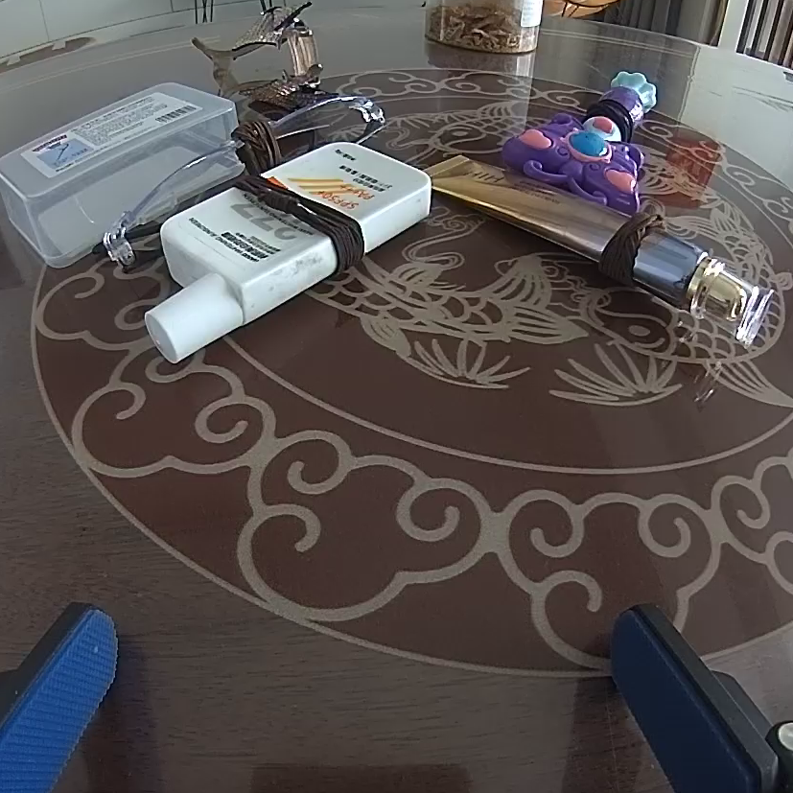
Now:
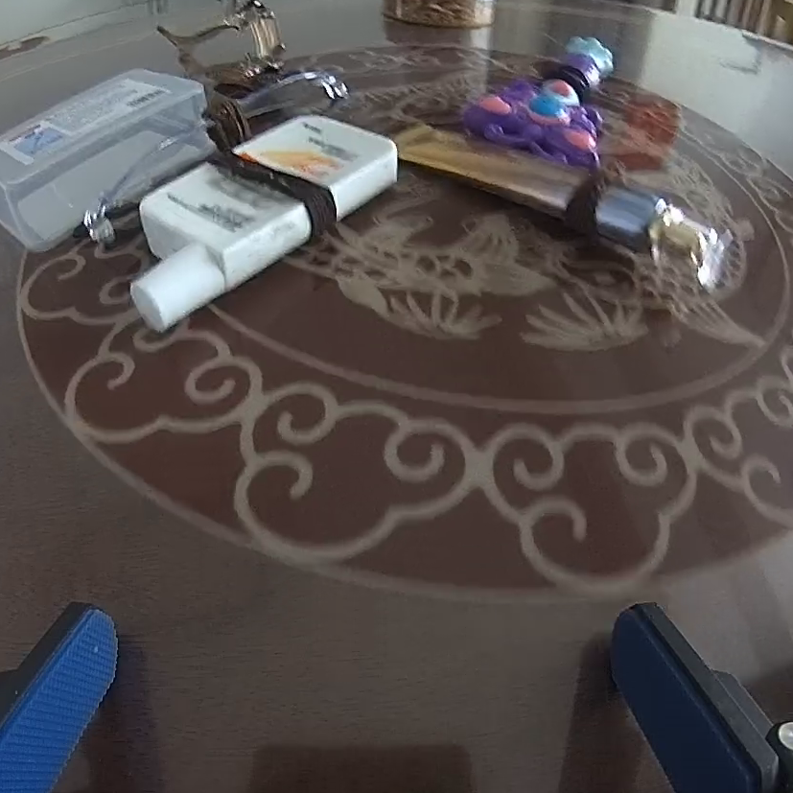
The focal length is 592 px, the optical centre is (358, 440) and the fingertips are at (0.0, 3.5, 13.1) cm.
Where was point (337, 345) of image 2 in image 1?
[355, 390]
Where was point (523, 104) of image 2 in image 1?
[564, 140]
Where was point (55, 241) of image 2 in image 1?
[74, 257]
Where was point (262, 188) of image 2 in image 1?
[288, 217]
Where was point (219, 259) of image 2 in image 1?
[237, 292]
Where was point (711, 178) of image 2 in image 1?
[752, 224]
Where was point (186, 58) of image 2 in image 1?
[221, 72]
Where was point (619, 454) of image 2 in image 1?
[642, 523]
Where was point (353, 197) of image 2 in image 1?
[382, 230]
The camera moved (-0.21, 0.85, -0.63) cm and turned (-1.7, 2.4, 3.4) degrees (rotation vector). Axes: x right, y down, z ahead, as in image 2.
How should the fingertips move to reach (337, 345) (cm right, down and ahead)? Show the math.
Match in image 1: (355, 390)
Lens distortion: small
With the camera's turn undone = (355, 390) rotated by (1.7, -2.4, -3.4) degrees = (327, 373)
Shift in y = 373 − 345 = 28 px
Pixels from centre = 373 − 440 = -67 px
Depth = (focal length × move down − pixels from centre × move ahead) / shift = (592 × 0.85 − (-67) × (-0.63)) / 28 = (503.2 − 42.21) / 28 = 460.99 / 28 = 16.5 cm
Right of the camera = (x − centre x) × depth / focal length = (337 − 358) × 16.5 / 592 = -0.6 cm
Down from the camera = (y − centre y) × depth / focal length = (345 − 440) × 16.5 / 592 = -2.6 cm
From the fingertips = (right, down, depth) − fingertips = (-0.6, -2.6, 16.5) − (0.0, 3.5, 13.1) = (-0.6, -6.1, 3.4) cm
If I closed now, would that point be between the fingertips? no
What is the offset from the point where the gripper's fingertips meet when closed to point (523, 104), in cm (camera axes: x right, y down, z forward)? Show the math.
Match in image 1: (564, 140)
Lens distortion: too large to triangulate
Estimated depth ≈ 21.2 cm
Right of the camera ≈ 6.9 cm
Down from the camera ≈ -14.0 cm
From the fingertips = (right, down, depth) − fingertips = (6.9, -14.0, 21.2) − (0.0, 3.5, 13.1) = (6.9, -17.5, 8.1) cm
If I closed now, would that point be between the fingertips? no
